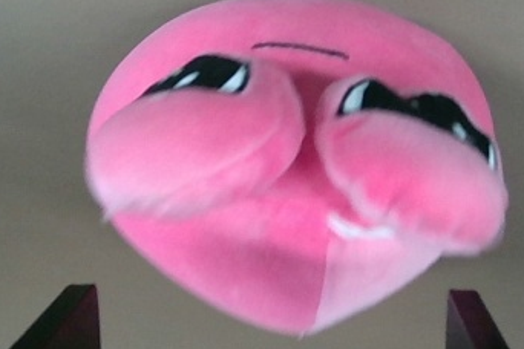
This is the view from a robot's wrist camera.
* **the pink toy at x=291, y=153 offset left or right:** right 0.4 cm
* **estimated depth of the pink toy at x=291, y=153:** 16.1 cm
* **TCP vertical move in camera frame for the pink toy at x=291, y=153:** up
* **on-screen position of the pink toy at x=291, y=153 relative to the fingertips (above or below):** above
